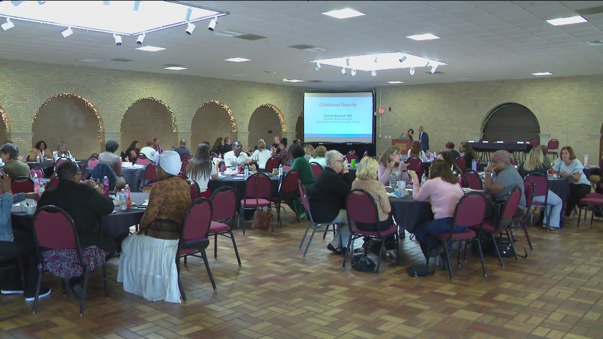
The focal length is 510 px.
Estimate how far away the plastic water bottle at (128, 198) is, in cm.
507.4
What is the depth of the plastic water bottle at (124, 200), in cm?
501.2
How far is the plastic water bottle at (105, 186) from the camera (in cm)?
552.0
